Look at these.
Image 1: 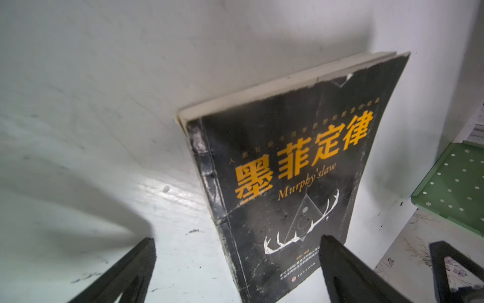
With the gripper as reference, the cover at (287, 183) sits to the right.
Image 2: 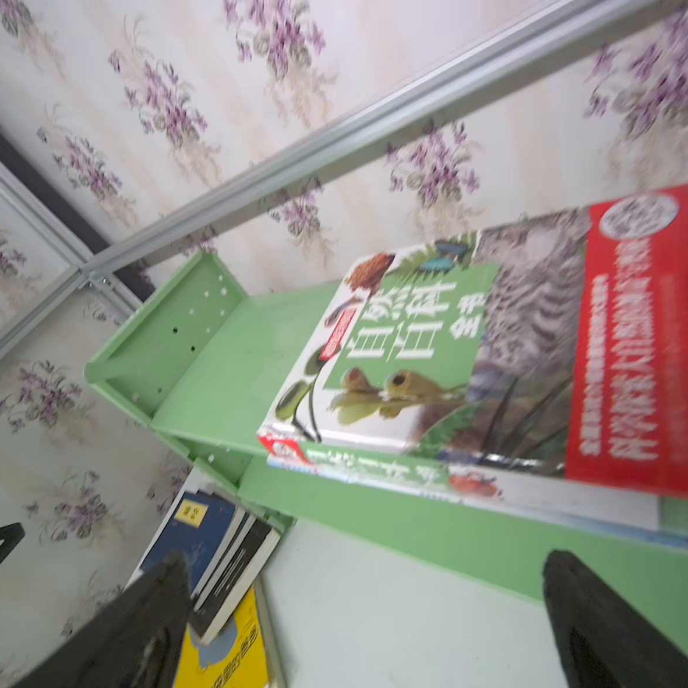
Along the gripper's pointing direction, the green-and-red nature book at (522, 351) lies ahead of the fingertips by four inches.
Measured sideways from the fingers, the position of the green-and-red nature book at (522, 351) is three inches to the right.
